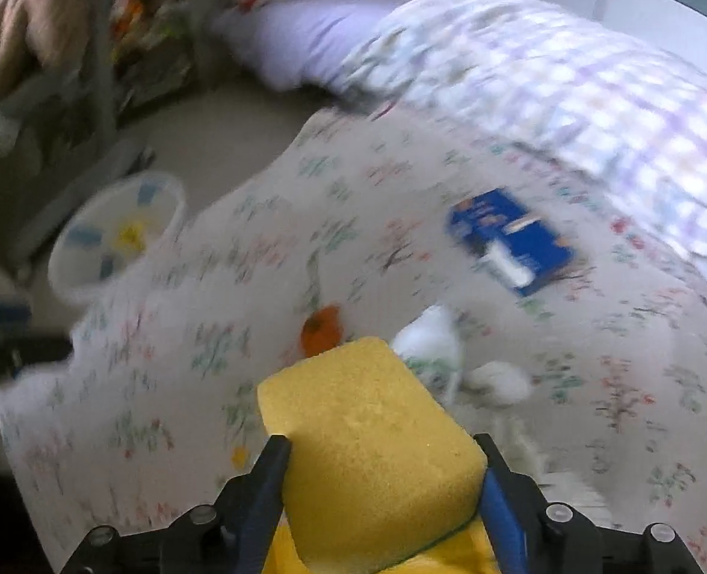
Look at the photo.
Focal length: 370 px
Point column 109, row 334 or the yellow sponge at column 373, row 448: which one is nearer the camera?
1. point column 109, row 334
2. the yellow sponge at column 373, row 448
2.
Point column 156, row 370 from the yellow sponge at column 373, row 448, distance?
1. 4.3 cm
2. 9.1 cm
3. 40.8 cm
4. 19.3 cm
4.
Am I right that point column 128, row 476 is closer to the camera than point column 548, row 381, or not?
1. No
2. Yes
2.
Quick one: depth of point column 287, row 177?
1. 23.0 cm
2. 36.5 cm
3. 57.8 cm
2.
how far away is point column 602, row 518 from point column 548, row 381
1. 10.8 cm
2. 16.4 cm
1.
which one closer to camera, point column 156, row 370 or point column 602, row 518?
1. point column 602, row 518
2. point column 156, row 370
1.
Please tell me the depth of point column 666, row 155 as seen from the camera.
1. 13.2 cm
2. 24.0 cm
2.
